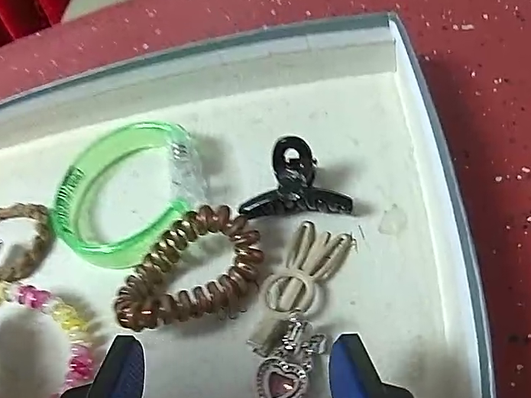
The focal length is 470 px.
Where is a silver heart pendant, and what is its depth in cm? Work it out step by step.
Location: (283, 382)
Opposite edges: (256, 384), (309, 384)
Size in pixels = 309 - 256 = 53 px
Physical size ≈ 1.8 cm
Distance = focal length · physical size / size in pixels = 470 · 1.8 / 53 = 16.0 cm
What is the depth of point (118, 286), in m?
0.20
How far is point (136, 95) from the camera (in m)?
0.24
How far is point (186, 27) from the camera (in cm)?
29.6
